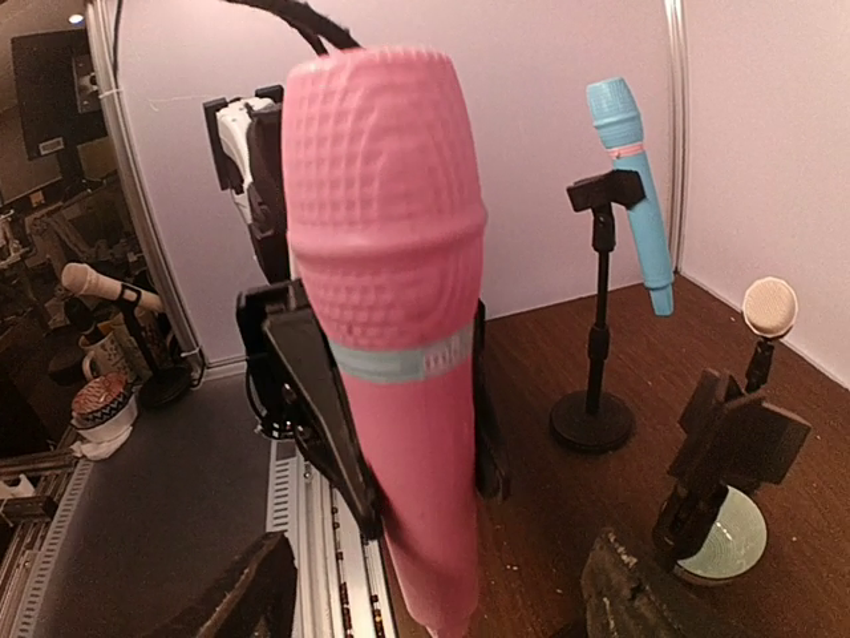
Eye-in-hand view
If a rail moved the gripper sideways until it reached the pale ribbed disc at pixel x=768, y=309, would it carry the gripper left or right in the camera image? right
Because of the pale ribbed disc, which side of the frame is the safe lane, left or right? left
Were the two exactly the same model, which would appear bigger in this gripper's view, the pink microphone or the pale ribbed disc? the pink microphone
